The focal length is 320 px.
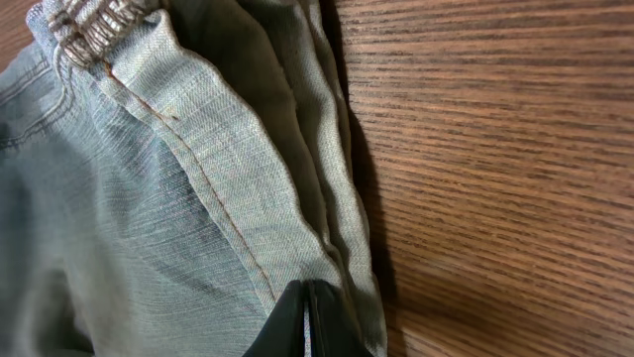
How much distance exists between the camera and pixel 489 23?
62mm

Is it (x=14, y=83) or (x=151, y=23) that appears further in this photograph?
(x=14, y=83)

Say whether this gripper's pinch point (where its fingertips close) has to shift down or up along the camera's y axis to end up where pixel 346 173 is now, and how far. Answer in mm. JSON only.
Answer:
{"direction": "up", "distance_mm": 36}

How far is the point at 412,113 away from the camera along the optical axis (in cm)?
7.4

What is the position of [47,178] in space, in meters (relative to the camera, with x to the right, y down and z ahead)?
(-0.159, 0.001, 0.189)

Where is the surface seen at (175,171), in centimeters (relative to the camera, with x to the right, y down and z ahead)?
(-5.4, -0.3, 12.6)

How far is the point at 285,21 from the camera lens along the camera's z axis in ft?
0.276

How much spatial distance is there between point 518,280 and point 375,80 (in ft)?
0.181

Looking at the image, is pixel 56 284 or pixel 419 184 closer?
pixel 419 184

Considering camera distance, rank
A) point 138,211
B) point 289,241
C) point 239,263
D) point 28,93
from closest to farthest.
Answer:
point 289,241 → point 239,263 → point 138,211 → point 28,93

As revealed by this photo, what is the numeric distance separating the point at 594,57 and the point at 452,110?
2.4 centimetres

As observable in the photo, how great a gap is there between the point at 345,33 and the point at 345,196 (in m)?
0.041

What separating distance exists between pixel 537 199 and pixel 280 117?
2.51 inches

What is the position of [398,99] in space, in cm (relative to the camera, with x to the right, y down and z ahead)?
(2.0, -1.8, 7.6)

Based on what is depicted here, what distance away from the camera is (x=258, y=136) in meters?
0.091

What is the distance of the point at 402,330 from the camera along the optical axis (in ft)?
0.293

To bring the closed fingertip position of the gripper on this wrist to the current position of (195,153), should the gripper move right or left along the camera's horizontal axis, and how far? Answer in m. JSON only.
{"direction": "left", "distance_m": 0.038}

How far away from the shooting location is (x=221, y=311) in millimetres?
132

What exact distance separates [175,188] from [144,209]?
0.031 m

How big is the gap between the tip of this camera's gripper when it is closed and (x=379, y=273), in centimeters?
2.1

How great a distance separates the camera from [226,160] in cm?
10.0

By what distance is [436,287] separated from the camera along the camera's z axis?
81 millimetres

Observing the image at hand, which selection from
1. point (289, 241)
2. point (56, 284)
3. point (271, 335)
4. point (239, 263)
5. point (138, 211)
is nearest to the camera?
point (271, 335)

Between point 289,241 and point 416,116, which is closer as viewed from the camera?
point 416,116

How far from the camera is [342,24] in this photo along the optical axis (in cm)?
7.9

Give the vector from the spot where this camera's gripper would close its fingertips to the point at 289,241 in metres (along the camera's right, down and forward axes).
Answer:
(-0.007, -0.016, 0.002)

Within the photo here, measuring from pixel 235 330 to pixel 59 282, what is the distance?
0.502 ft
